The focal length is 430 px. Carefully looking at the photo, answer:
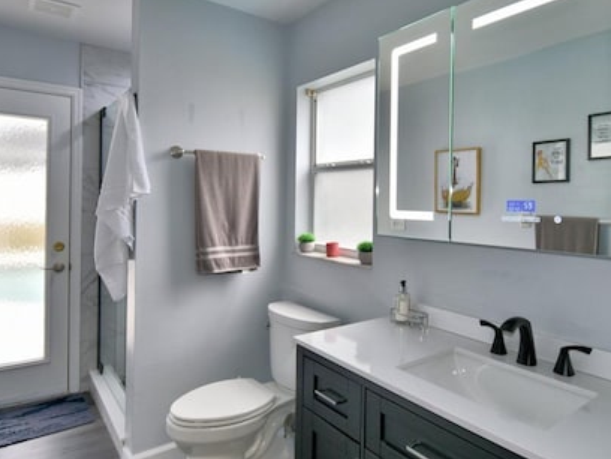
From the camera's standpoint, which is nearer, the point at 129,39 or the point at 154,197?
the point at 154,197

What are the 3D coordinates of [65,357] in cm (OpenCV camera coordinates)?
(-173, 92, 325)

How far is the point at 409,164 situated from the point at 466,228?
0.38 m

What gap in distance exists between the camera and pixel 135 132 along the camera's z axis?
84.6 inches

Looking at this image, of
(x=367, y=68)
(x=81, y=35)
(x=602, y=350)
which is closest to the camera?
(x=602, y=350)

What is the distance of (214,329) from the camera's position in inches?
99.3

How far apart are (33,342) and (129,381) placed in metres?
1.28

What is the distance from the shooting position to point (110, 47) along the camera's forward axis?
3.23 metres

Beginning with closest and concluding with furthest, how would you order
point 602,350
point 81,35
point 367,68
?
point 602,350
point 367,68
point 81,35

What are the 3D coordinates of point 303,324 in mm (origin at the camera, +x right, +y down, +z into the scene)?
(-6, 472, 2175)

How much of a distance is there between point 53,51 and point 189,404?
2635 millimetres

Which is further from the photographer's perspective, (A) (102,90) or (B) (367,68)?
(A) (102,90)

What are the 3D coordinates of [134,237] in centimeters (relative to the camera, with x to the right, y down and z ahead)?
(-89, 4, 227)

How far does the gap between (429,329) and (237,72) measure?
1.78 m

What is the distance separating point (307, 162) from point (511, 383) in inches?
67.9

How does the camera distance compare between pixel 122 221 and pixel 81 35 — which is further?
pixel 81 35

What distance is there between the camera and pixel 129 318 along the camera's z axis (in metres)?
2.35

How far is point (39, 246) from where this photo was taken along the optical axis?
10.2ft

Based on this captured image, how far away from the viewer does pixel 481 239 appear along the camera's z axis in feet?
4.88

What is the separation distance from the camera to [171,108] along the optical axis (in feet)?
7.52

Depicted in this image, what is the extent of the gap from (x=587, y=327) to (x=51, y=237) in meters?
3.25

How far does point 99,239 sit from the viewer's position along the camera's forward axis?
2303 mm

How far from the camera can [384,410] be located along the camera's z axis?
128 centimetres
